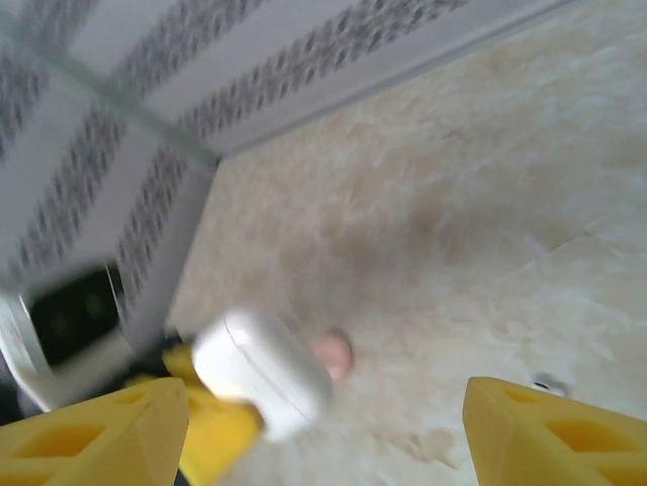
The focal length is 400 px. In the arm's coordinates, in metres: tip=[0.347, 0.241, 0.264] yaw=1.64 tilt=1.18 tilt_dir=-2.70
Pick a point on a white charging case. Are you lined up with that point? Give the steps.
White charging case: pixel (250, 359)
Spot straight below the gripper: (583, 465)
Gap right in the image: about -0.058 m
Gap up in the image: about 0.026 m
Image right, in the arm's axes = (cos(yaw), sin(yaw)) = (cos(1.64), sin(1.64)) = (-0.069, 0.998)
Image up, in the arm's axes = (-sin(yaw), cos(yaw)) = (-0.998, -0.069)
Move = gap right * image right + gap up * image up = -0.058 * (-0.069, 0.998) + 0.026 * (-0.998, -0.069) = (-0.022, -0.060) m
New position = tip + move = (0.347, 0.241) + (-0.022, -0.060) = (0.325, 0.181) m
Distance to move = sqrt((-0.022)^2 + (-0.060)^2) = 0.064 m
Lined up (within 0.02 m)? 0.064 >= 0.02, so no
